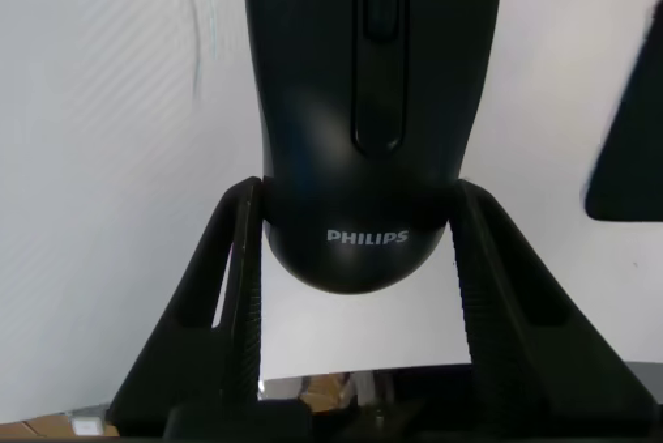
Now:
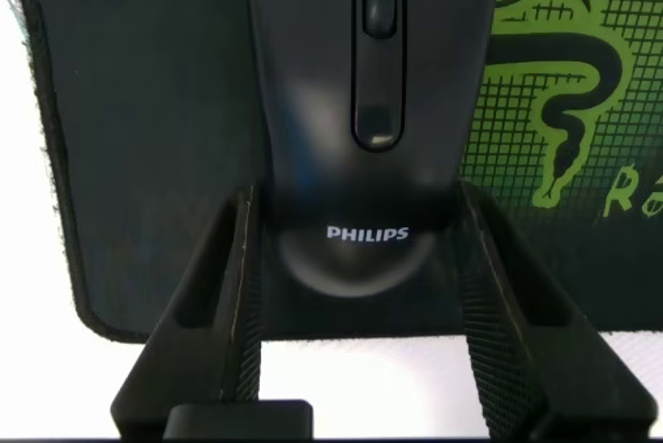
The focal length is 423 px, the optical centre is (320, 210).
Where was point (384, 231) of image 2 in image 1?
moved
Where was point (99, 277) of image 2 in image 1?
[606, 181]
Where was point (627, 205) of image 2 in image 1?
out of view
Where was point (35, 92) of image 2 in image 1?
[632, 70]
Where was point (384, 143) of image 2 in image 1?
moved
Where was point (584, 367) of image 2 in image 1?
on the gripper
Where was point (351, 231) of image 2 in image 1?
moved
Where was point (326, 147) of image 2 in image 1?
moved
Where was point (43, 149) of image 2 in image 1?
[618, 103]
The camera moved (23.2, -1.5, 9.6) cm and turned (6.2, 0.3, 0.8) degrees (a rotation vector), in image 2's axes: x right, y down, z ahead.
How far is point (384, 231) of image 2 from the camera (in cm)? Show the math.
Match in image 1: it moved, so can't triangulate
Estimated depth ≈ 10.7 cm
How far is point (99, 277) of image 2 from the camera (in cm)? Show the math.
Match in image 1: (606, 181)
Lens distortion: small
Corrected for the turn = (606, 181) rotated by (-6.2, -0.3, -0.8) degrees = (602, 223)
Disparity in x = 602 − 99 = 503 px
Pixels from centre = 602 − 320 = 282 px
Depth = (focal length × move right − pixels from centre × move ahead) / disparity = (423 × 23.2 − 282 × 9.6) / 503 = (9813.6 − 2707.2) / 503 = 7106.4 / 503 = 14.1 cm
